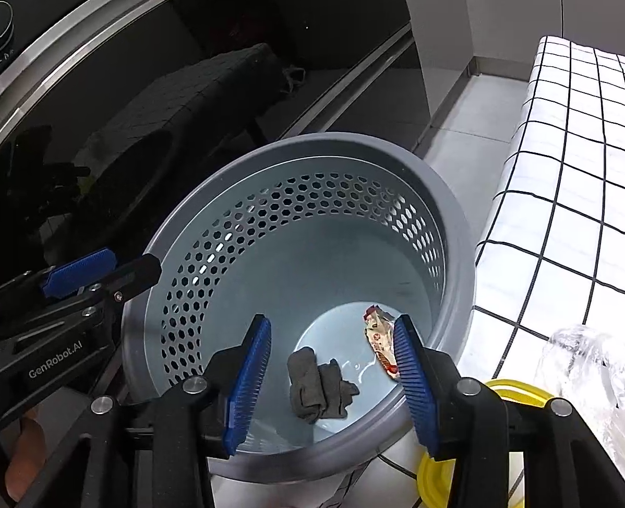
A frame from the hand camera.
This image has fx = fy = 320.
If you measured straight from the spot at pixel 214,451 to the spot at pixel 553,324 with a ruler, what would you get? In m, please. 0.169 metres
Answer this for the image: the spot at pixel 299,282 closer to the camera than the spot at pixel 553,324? No
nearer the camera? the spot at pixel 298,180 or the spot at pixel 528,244 The spot at pixel 528,244
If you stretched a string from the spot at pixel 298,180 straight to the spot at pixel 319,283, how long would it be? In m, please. 0.158 metres
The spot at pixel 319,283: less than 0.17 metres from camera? No
